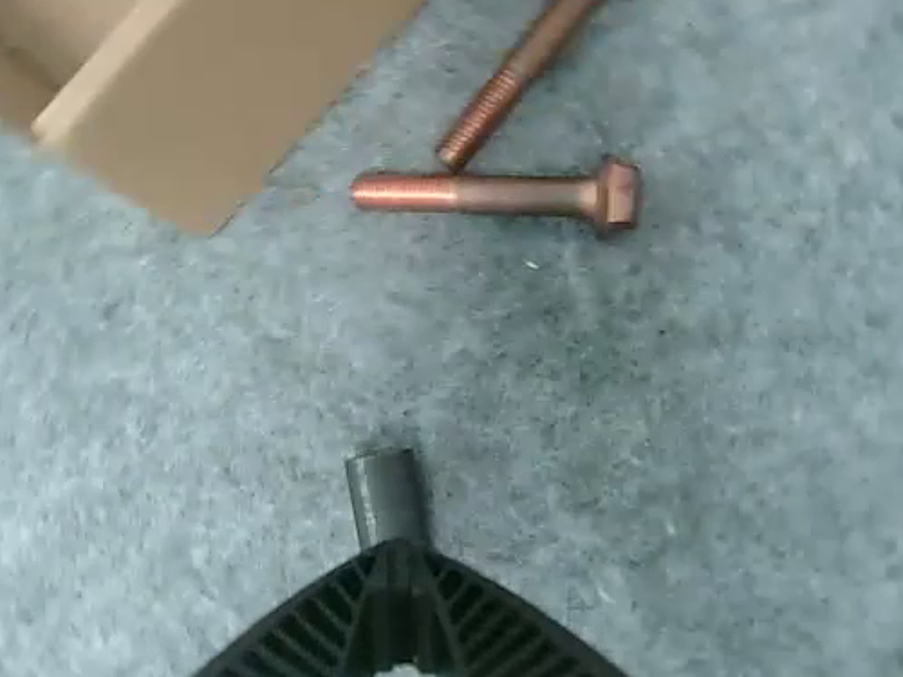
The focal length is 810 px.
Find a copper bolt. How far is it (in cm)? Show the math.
Position in the image: (605, 197)
Edges: (379, 211), (640, 193)
Apparent size = √((640 - 379)² + (211 - 193)²) = 262 px
Real size ≈ 6.8 cm
Distance from the camera = focal length × real size / apparent size = 810 × 6.8 / 262 = 21.0 cm
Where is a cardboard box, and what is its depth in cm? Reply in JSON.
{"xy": [172, 94], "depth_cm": 17.9}
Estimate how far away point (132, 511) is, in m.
0.229
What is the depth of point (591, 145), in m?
0.210
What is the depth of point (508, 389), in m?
0.210
